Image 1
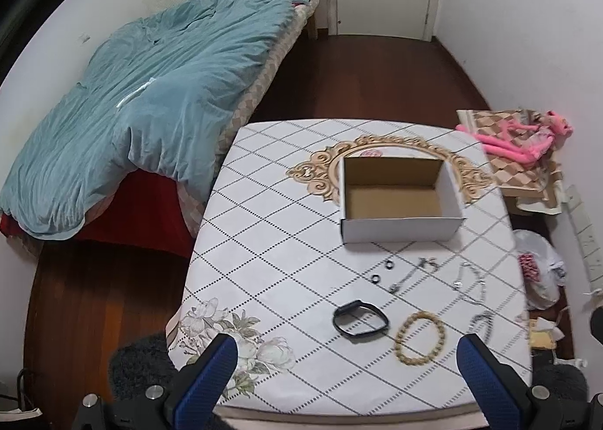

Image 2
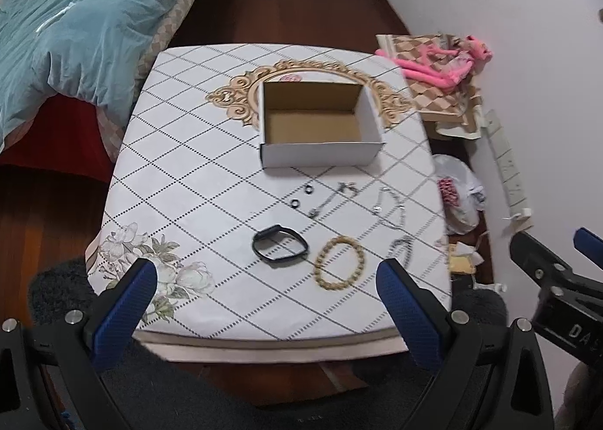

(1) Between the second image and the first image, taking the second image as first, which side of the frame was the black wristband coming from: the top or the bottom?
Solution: the top
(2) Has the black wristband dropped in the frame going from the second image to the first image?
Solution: yes
